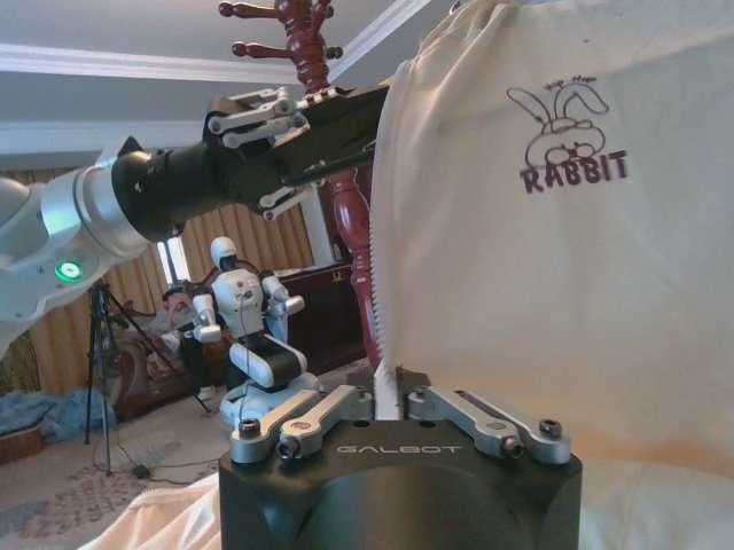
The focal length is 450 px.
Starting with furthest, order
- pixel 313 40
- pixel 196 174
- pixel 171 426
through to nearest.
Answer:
pixel 171 426 → pixel 313 40 → pixel 196 174

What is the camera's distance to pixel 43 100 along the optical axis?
3321 mm

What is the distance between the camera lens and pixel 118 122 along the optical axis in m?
4.074

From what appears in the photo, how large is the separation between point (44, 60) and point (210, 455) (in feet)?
9.077

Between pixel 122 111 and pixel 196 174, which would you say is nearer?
pixel 196 174

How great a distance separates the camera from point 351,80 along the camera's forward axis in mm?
4213

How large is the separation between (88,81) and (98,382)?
2.187 metres

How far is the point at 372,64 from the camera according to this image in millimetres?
4047

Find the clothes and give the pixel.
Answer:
[551,287]

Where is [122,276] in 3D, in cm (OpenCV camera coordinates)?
(-246.1, -0.4, 457.3)

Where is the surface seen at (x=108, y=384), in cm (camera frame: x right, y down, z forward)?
(-188.4, 79.8, 330.3)

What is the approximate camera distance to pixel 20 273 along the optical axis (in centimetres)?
30.2

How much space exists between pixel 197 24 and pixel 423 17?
1.653 meters

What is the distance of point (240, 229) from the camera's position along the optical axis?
17.516ft

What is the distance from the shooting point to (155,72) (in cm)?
334.8

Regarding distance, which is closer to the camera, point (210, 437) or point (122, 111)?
point (210, 437)

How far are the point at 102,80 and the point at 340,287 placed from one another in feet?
7.701

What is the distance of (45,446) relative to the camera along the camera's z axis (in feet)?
10.729
